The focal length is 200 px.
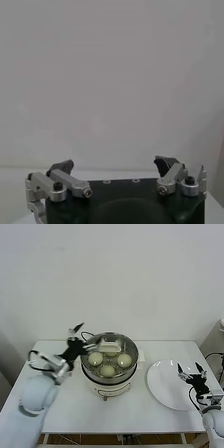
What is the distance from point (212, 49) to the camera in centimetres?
53.2

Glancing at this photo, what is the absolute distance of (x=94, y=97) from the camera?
1.802ft

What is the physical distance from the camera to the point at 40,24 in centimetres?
51.1

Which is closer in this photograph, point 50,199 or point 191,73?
point 50,199

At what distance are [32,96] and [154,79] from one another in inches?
13.25

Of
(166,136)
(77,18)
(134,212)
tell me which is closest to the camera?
(134,212)

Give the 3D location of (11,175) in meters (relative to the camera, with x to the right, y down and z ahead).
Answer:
(-0.273, 0.172, 0.527)

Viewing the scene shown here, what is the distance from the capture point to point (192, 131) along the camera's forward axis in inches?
22.54

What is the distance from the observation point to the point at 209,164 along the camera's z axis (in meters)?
0.59

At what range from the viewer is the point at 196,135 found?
575mm

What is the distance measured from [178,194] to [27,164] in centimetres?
54.0

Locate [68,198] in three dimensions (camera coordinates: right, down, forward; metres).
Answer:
(-0.031, 0.062, 0.142)

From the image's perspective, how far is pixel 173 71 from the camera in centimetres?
54.1

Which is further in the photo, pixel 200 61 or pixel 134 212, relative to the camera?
pixel 200 61

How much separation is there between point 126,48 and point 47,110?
273mm

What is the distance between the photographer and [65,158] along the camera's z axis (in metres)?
0.58

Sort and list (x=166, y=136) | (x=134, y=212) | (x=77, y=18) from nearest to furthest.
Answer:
(x=134, y=212), (x=77, y=18), (x=166, y=136)

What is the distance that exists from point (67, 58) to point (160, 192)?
0.46 m

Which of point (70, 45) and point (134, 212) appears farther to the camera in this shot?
point (70, 45)

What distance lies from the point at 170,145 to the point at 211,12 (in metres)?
0.36

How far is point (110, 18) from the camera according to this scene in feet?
1.68

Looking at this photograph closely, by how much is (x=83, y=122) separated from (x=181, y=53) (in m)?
0.32

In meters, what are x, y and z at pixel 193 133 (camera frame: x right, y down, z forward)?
(0.231, 0.061, 0.574)
